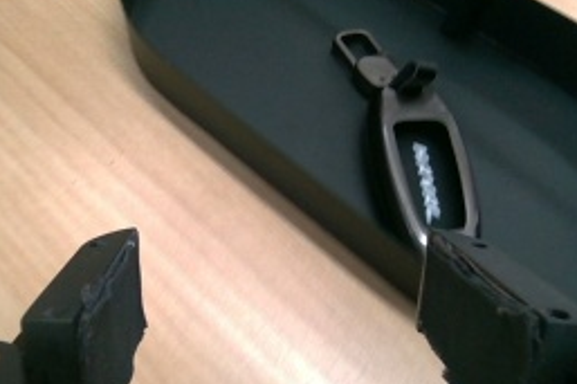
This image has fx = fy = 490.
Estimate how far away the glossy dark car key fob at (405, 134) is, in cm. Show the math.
True size: about 3.7 cm
Endpoints: (372, 144), (452, 121)
Size in the image = sqrt((452 - 372)^2 + (144 - 121)^2) = 83 px
Depth = focal length * true size / size in the image = 490 * 3.7 / 83 = 21.8 cm
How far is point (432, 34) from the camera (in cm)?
26.3
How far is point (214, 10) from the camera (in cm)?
26.8
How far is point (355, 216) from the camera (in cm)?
18.6
